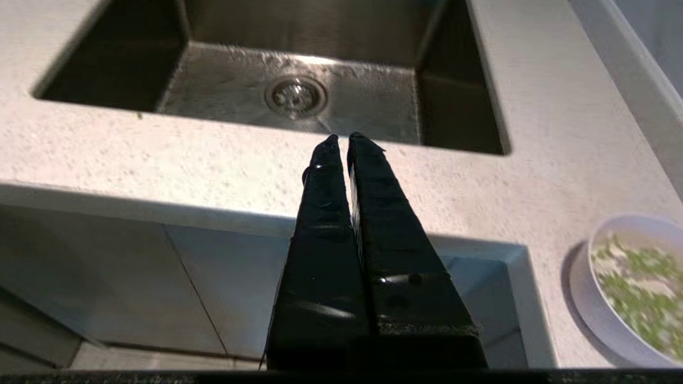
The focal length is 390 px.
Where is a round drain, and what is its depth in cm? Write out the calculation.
Location: (296, 98)
Endpoints: (265, 97), (326, 97)
Apparent size = 326 - 265 = 61 px
Actual size ≈ 11.0 cm
Distance from the camera = focal length · actual size / apparent size = 390 · 11.0 / 61 = 70.3 cm
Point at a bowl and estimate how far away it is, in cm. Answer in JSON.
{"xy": [642, 231], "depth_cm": 31.0}
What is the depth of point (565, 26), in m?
0.54
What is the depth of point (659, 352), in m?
0.25
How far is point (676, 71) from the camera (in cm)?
42.0
